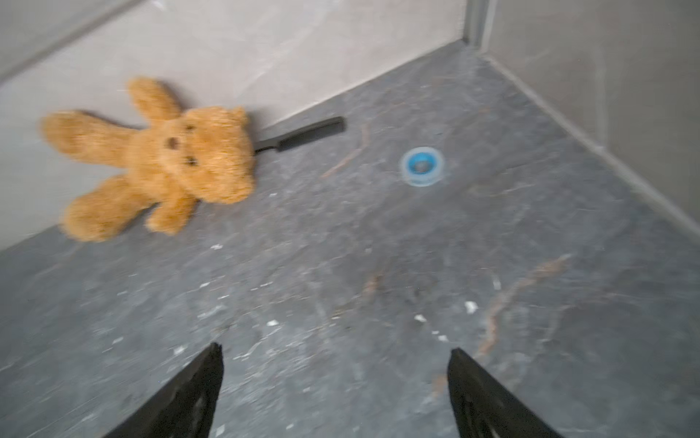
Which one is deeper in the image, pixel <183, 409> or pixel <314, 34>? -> pixel <314, 34>
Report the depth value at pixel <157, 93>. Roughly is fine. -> 364 millimetres
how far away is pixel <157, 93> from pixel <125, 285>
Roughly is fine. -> 277 millimetres
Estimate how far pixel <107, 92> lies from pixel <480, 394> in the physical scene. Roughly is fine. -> 564 millimetres
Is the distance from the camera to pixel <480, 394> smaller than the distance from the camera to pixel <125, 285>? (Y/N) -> Y
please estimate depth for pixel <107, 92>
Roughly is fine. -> 386 millimetres
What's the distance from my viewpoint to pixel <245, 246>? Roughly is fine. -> 344 millimetres
